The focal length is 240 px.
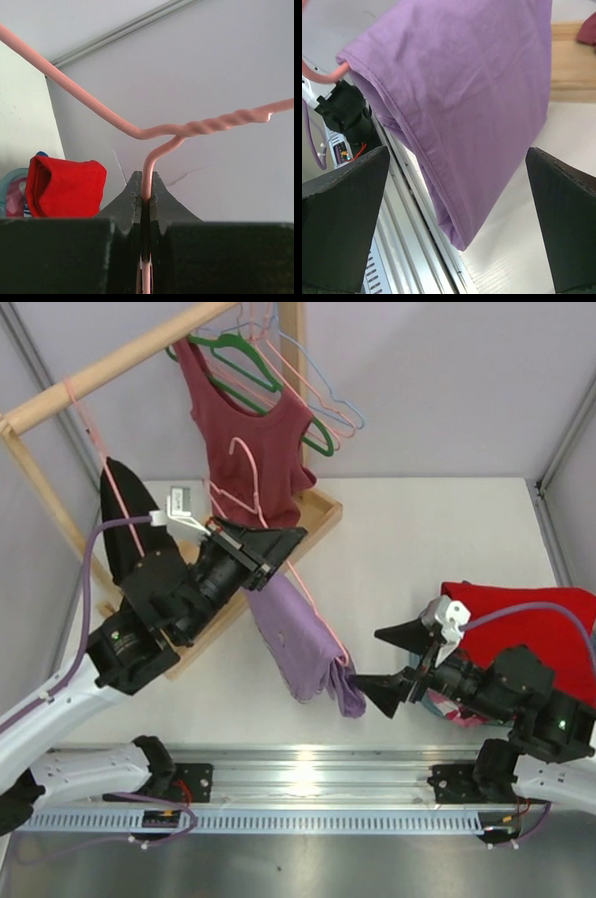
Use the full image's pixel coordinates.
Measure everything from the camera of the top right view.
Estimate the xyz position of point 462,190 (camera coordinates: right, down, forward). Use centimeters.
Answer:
(1.4, 4.6, 25.4)

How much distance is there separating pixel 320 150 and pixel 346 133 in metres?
0.136

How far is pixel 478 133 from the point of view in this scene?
0.254 metres

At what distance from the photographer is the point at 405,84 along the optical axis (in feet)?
0.594

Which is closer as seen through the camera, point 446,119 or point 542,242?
point 446,119

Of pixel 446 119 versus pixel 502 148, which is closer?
pixel 446 119

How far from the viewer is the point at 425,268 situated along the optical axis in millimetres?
388

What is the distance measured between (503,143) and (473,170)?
0.199 ft

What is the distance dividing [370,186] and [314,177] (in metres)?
0.512

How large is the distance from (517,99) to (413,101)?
0.159 metres

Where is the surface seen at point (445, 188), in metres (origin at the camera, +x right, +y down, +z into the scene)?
(-0.003, 0.040, 0.230)

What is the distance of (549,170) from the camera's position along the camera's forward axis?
115 millimetres

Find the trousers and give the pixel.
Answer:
(460, 92)

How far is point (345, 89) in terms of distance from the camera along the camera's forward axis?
1.560 ft

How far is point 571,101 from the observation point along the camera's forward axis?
51.7 centimetres

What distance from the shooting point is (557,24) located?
0.623 metres

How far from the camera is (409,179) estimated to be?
49.3 cm

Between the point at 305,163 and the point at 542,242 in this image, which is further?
the point at 305,163
